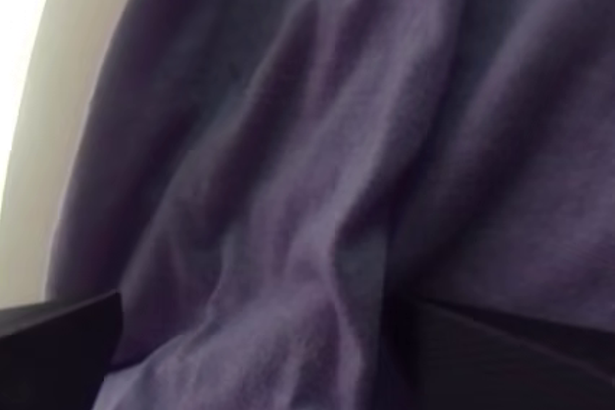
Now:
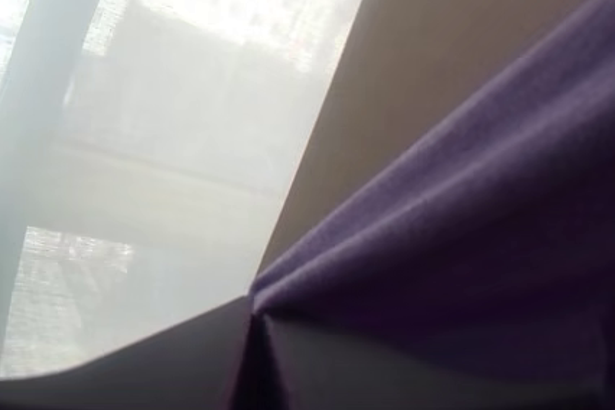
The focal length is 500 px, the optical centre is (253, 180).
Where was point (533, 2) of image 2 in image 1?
[58, 149]
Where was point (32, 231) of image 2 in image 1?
out of view
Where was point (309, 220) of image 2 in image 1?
hidden
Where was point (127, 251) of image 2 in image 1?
out of view
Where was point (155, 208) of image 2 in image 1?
out of view
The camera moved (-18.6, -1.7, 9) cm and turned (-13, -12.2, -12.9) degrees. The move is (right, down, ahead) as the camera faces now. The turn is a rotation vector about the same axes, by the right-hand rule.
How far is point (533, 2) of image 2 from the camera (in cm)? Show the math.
In image 1: (58, 149)
Lens distortion: too large to triangulate
Depth ≈ 21.3 cm
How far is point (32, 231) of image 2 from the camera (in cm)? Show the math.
In image 1: out of view, so can't triangulate
Depth ≈ 41.3 cm
